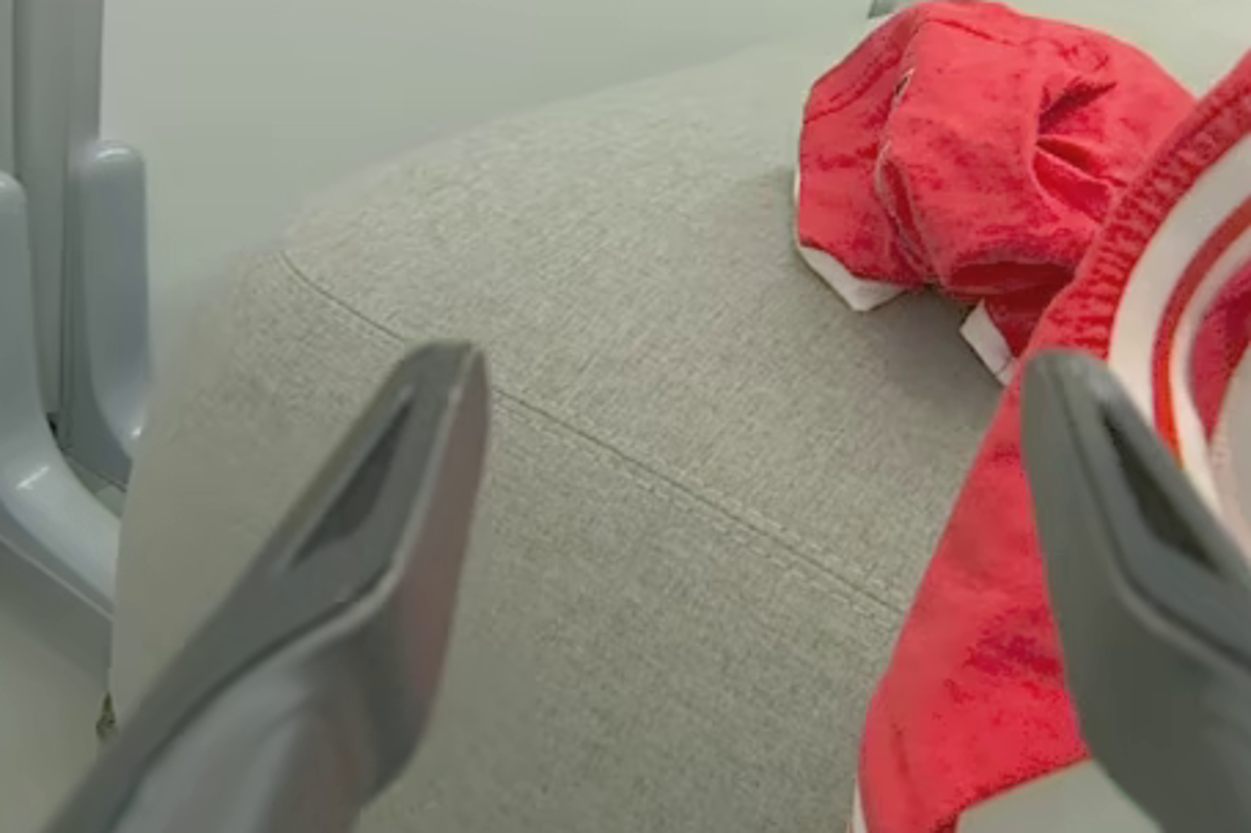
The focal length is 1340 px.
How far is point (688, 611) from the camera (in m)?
0.361
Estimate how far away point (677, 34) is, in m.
1.125
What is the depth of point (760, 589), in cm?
35.7
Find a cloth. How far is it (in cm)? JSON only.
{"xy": [988, 122], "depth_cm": 37.9}
